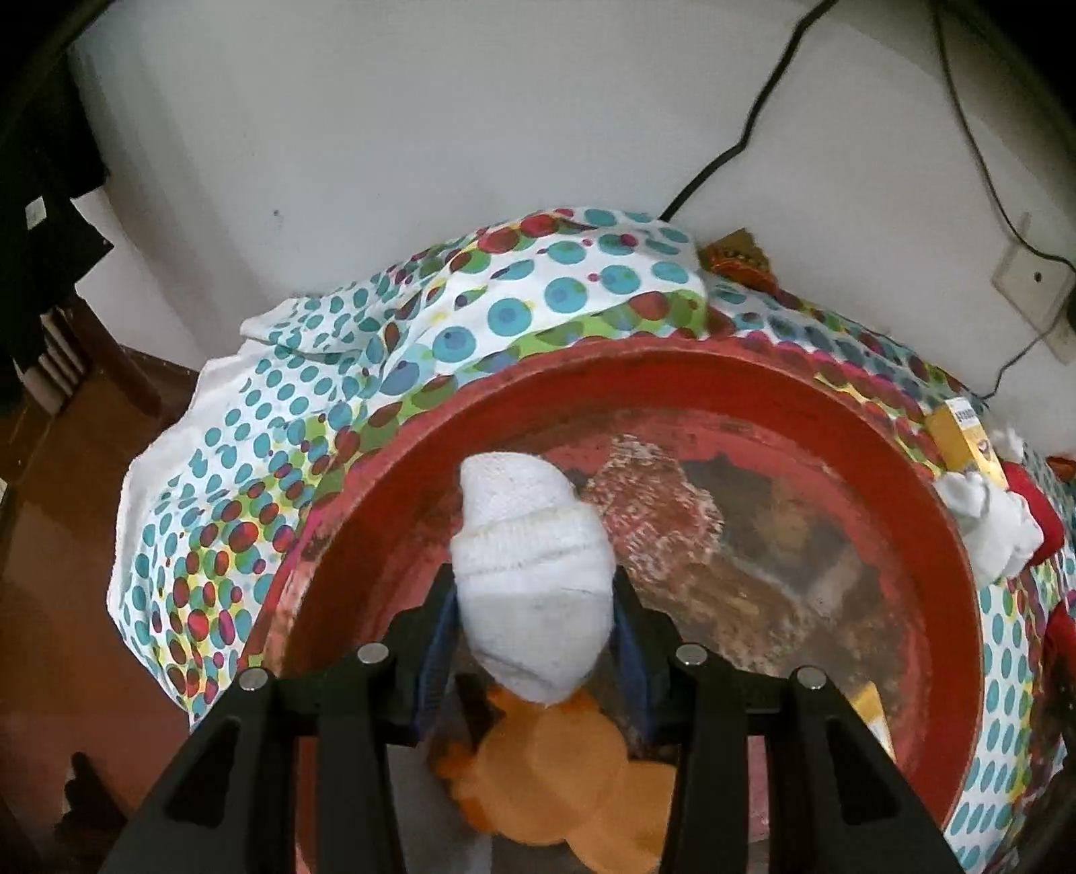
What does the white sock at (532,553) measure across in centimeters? approximately 4.2 centimetres
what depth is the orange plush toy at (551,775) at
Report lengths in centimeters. approximately 9.4 centimetres
